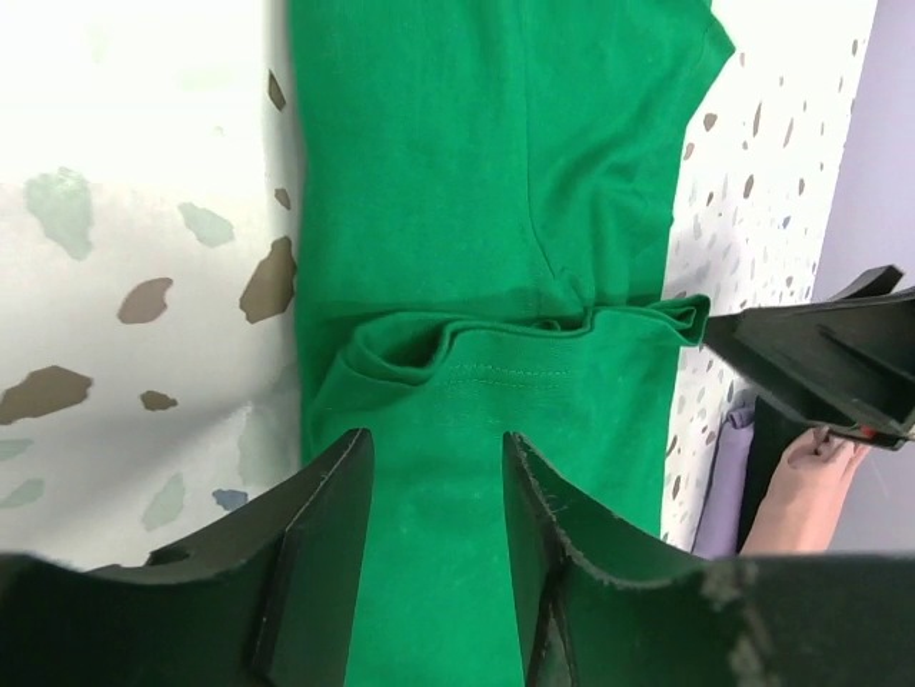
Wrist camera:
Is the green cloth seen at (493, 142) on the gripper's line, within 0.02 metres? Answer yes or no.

No.

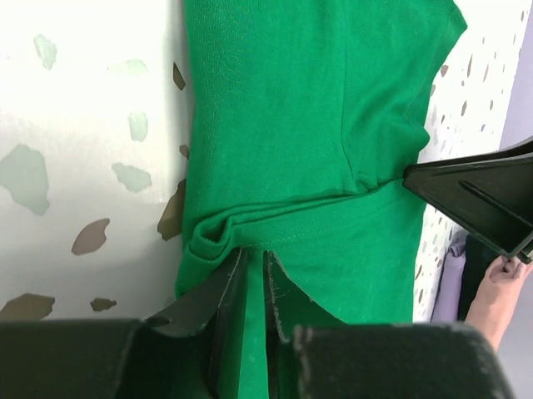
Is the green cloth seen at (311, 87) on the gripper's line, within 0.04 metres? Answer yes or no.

No.

